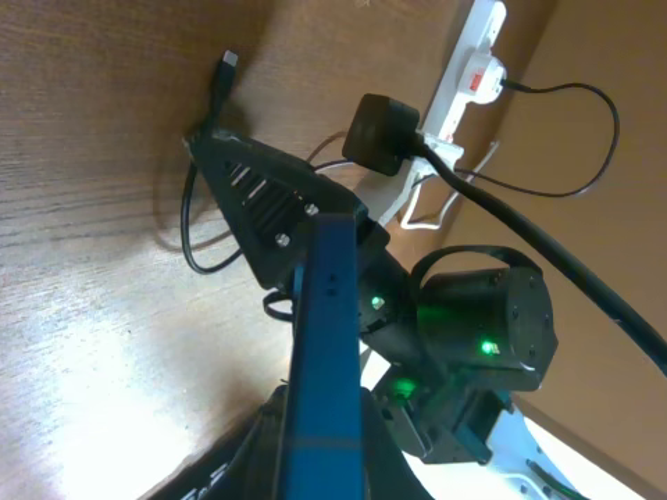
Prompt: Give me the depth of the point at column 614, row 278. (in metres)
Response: 0.822 m

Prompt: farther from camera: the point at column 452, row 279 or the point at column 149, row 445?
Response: the point at column 149, row 445

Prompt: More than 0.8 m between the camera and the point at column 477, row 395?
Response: no

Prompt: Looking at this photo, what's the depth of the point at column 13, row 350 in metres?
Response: 0.233 m

